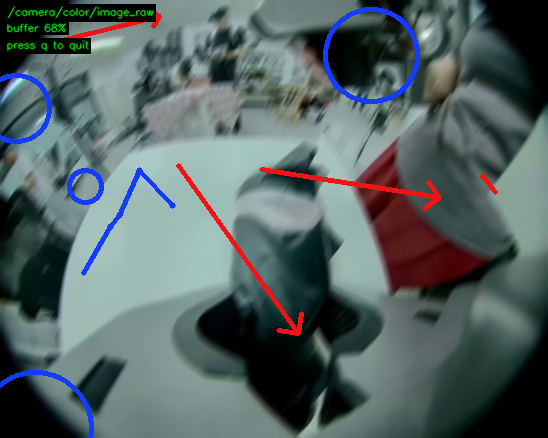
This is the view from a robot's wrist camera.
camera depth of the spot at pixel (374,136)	2.3m.
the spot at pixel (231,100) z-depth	1.1m.
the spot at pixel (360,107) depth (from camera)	2.9m.
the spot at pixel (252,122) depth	2.1m.
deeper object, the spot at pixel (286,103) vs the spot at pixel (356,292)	The spot at pixel (286,103).
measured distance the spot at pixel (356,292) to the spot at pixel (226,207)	0.2m.
